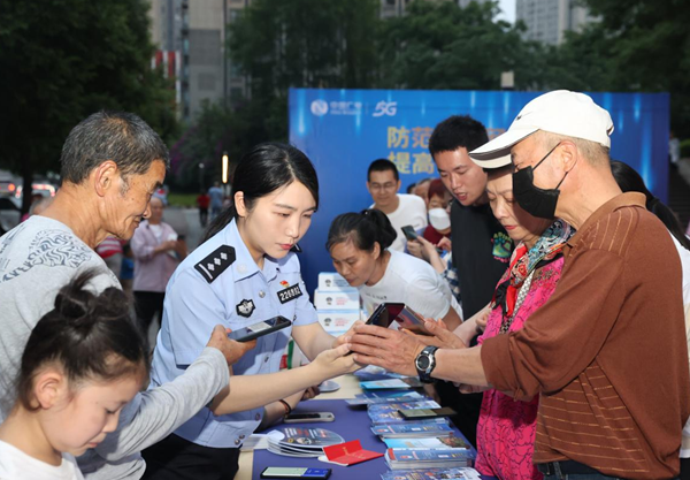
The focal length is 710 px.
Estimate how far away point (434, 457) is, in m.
2.494
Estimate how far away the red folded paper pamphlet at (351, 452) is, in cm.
260.7
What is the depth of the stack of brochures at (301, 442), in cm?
274.4
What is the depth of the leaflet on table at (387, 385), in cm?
354.5
